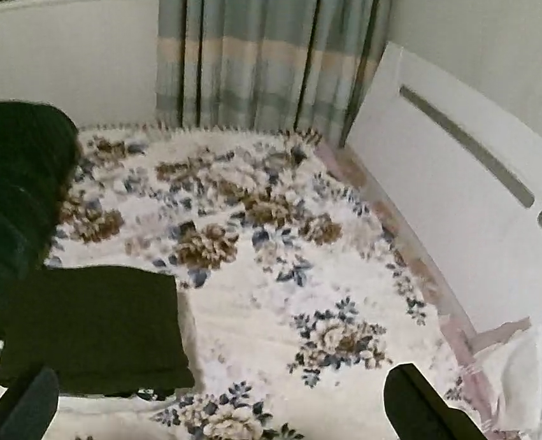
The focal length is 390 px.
Q: Which object, the spot at pixel <365, 234> or the spot at pixel <313, 356>, has more distance to the camera?
A. the spot at pixel <313, 356>
B. the spot at pixel <365, 234>
A: B
Q: checking depth order, the spot at pixel <10, 269> or the spot at pixel <108, 85> nearer the camera?
A. the spot at pixel <10, 269>
B. the spot at pixel <108, 85>
A: A
Q: distance from the spot at pixel <108, 85> to the spot at pixel <342, 404>?
A. 140 centimetres
B. 94 centimetres
A: A
Q: Need to know the nearer one: the spot at pixel <120, 183> or the spot at pixel <342, 404>.
A. the spot at pixel <120, 183>
B. the spot at pixel <342, 404>
A: B
